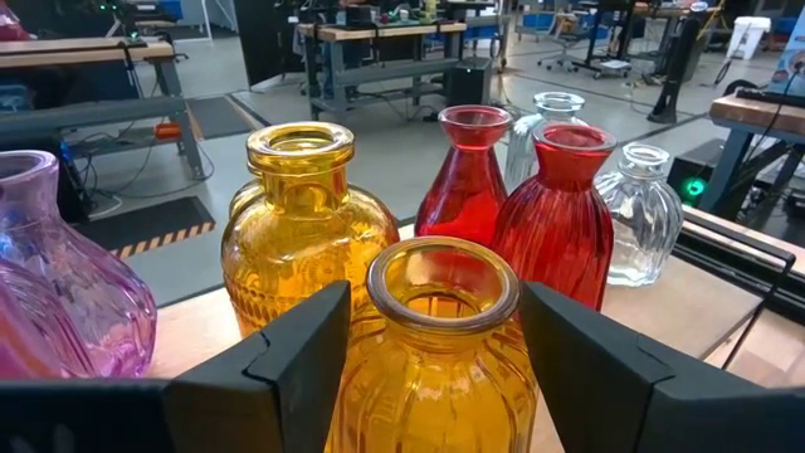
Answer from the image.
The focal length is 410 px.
Q1. Sweeping the gripper from the image's left edge toward its right edge, which object does it meet first, the pink vase located at <107, 301> or the yellow vase located at <308, 232>?
A1. the pink vase

Q2. If the robot finishes with the pink vase located at <107, 301> and moves on to the yellow vase located at <308, 232>, is its sideways motion in the image to the left or right?
A2. right

Q3. From which side should air be blown at the red vase located at <551, 240> to move it away from the photo's middle, left or right?
A3. left

